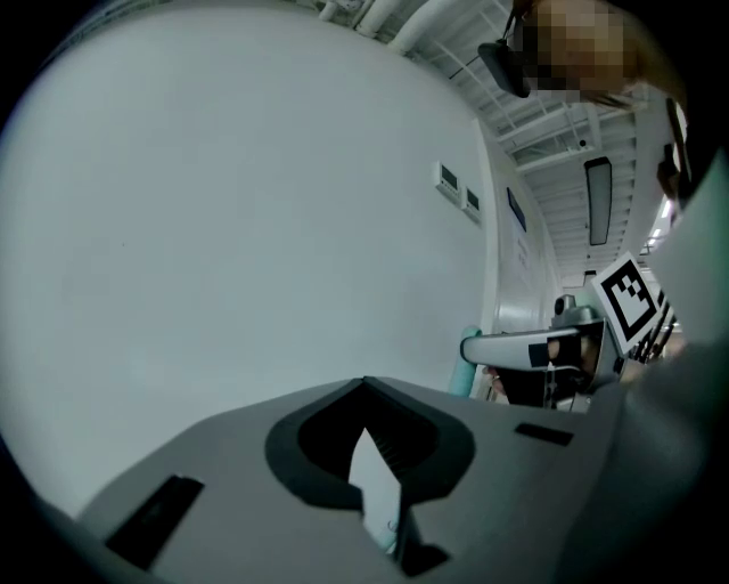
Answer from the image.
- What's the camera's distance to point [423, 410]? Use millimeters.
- Approx. 64mm.
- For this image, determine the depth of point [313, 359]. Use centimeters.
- Approx. 22.7cm.
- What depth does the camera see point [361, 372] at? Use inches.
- Approx. 10.3in.
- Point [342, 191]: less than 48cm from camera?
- Yes.
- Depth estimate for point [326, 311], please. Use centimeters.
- Approx. 23.8cm.
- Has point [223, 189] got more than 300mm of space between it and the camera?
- No.
